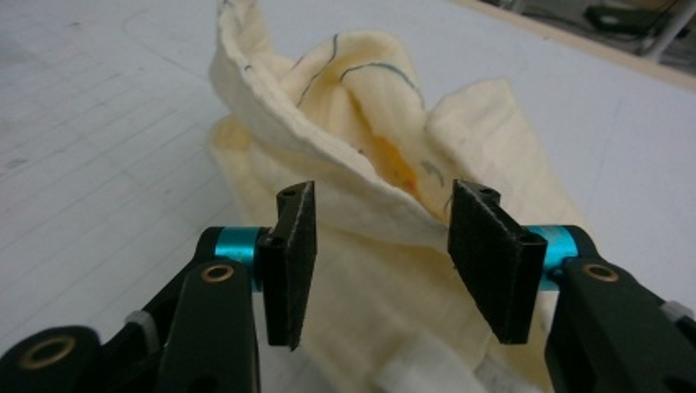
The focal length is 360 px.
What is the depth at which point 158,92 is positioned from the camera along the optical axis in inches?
8.96

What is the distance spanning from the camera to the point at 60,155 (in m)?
0.191

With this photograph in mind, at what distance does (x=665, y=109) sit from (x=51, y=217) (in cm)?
38.7

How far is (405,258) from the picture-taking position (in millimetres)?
161

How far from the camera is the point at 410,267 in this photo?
0.158 m

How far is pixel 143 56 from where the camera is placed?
250 mm

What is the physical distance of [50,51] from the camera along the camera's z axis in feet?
0.808

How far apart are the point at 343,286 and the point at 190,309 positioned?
98 mm

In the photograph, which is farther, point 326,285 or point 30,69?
point 30,69

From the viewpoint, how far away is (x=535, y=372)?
0.413 ft

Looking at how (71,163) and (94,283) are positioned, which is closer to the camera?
(94,283)

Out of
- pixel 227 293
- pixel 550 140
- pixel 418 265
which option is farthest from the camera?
pixel 550 140

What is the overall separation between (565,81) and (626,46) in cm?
185.0

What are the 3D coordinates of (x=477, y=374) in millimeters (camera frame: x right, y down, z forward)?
(48, 66, 131)

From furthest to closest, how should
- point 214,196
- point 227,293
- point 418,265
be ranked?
point 214,196, point 418,265, point 227,293

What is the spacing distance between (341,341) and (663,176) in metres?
0.220

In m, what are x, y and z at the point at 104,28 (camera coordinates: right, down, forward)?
(-0.184, -0.127, 0.268)

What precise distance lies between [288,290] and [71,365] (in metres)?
0.035

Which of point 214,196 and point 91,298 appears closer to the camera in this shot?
point 91,298

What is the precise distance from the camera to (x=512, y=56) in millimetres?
285

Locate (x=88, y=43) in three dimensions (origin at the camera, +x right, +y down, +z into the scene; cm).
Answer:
(-18.7, -11.0, 25.5)

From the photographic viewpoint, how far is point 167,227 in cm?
16.9
